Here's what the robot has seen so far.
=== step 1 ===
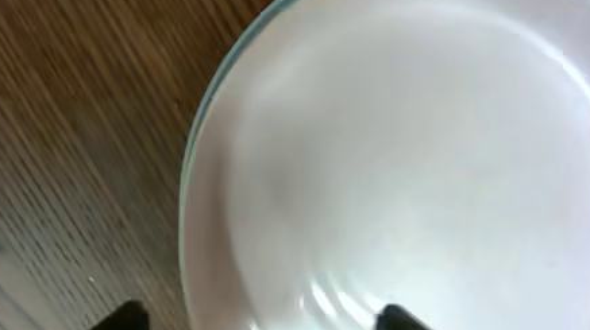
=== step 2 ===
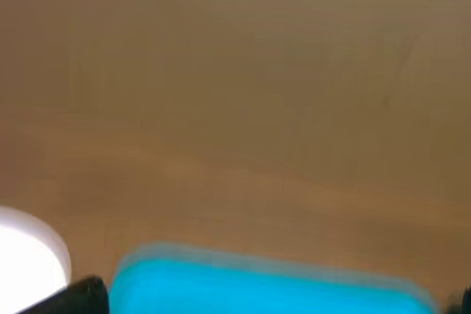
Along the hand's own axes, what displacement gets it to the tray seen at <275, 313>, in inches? 0.5 to the left / 9.8 down / 8.6 forward
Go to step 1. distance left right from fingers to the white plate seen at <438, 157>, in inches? 2.9 to the right
